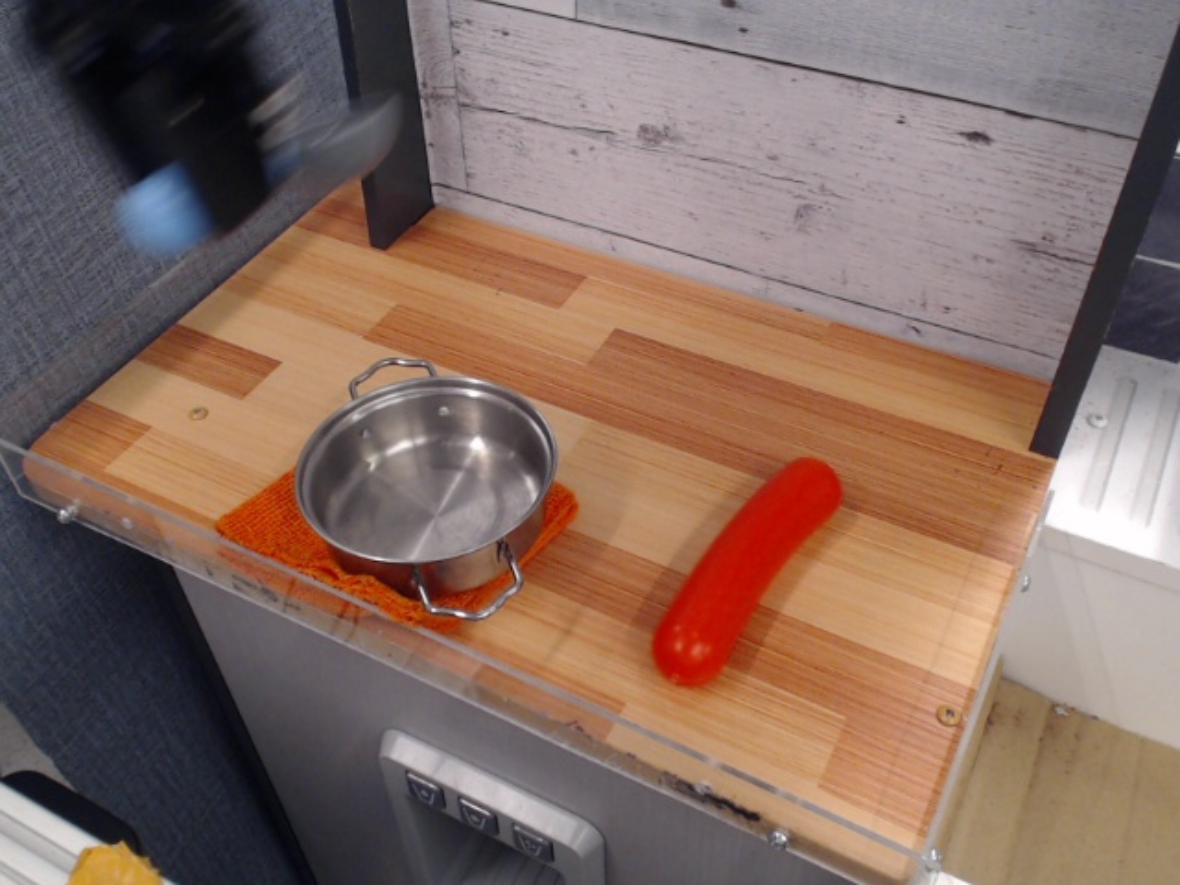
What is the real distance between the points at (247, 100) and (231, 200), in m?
0.040
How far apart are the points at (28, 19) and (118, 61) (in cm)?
4.1
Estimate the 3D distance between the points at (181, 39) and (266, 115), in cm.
2.5
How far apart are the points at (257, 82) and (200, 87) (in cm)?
2.0
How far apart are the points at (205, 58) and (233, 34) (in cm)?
2.6
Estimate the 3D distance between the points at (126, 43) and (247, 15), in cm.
5.9
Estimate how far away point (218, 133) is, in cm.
29.0
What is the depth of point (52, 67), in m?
0.298
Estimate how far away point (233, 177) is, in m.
0.310
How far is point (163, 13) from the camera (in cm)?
26.8
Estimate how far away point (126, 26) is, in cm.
26.8
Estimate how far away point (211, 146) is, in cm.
28.9
